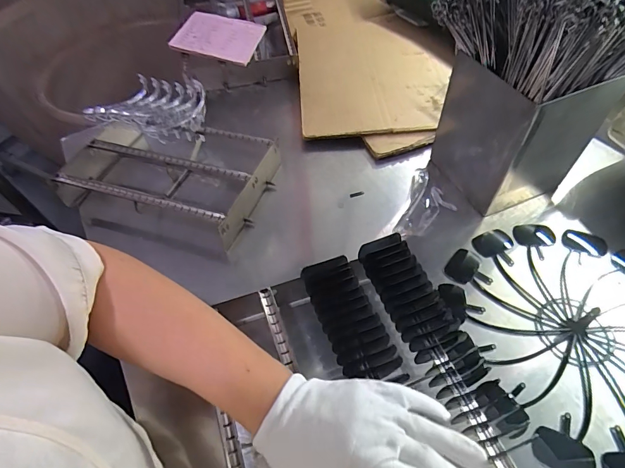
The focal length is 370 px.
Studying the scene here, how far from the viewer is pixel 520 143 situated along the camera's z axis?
47.0 centimetres

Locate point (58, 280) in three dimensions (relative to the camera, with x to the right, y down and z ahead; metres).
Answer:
(-0.191, 0.035, 0.278)

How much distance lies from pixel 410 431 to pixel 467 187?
45.4 centimetres

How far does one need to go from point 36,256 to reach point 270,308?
236 mm

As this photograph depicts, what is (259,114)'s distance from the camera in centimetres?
77.1

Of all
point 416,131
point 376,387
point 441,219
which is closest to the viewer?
point 376,387

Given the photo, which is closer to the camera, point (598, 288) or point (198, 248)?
point (598, 288)

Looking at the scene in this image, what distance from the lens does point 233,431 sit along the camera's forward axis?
1.187 feet

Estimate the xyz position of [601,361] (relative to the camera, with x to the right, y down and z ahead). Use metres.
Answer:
(0.345, 0.152, 0.441)

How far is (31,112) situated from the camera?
127.0 centimetres

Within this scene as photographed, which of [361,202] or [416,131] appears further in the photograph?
[416,131]

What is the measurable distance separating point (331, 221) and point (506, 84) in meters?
0.303

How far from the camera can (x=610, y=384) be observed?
1.398ft

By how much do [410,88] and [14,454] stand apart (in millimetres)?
772

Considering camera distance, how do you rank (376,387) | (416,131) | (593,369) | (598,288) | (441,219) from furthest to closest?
(416,131) > (441,219) > (598,288) > (593,369) > (376,387)

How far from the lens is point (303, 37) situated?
0.930m

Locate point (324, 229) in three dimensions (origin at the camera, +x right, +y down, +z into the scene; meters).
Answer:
(0.020, -0.008, 0.600)

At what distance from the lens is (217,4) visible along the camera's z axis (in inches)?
36.57

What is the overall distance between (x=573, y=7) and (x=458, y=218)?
330 millimetres

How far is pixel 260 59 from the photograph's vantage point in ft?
2.648

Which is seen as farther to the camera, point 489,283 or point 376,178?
point 376,178

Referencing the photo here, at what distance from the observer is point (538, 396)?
16.44 inches

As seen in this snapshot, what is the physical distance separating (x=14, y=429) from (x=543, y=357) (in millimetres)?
506
